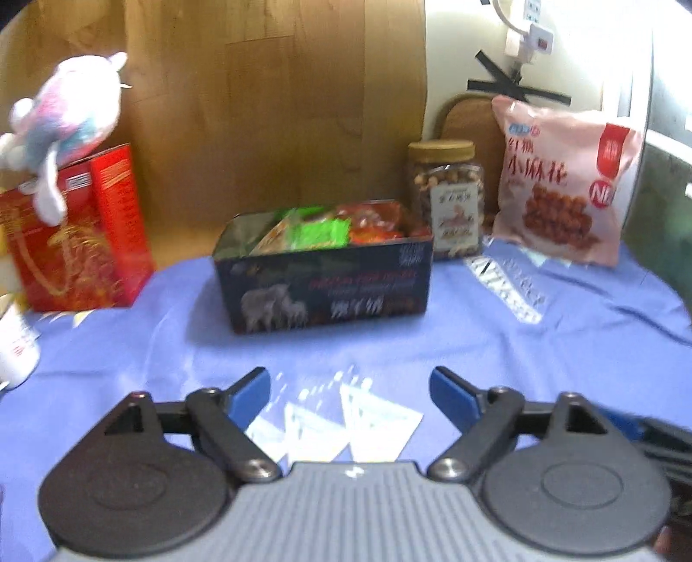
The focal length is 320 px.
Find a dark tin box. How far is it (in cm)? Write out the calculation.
Pixel: (311, 287)
Endpoints: (218, 276), (431, 256)
Span in pixels = √((431 − 218)² + (276 − 256)²) = 214 px
Physical span ≈ 19.7 cm
Distance = focal length × physical span / span in pixels = 320 × 19.7 / 214 = 29.5 cm
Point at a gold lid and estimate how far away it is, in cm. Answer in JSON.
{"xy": [440, 151], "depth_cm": 35.7}
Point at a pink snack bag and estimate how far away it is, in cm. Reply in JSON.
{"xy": [565, 162], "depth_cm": 34.9}
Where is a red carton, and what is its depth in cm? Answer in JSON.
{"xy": [94, 260], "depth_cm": 30.2}
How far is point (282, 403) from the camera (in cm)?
24.0
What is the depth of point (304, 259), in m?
0.28
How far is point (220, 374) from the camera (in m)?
0.26
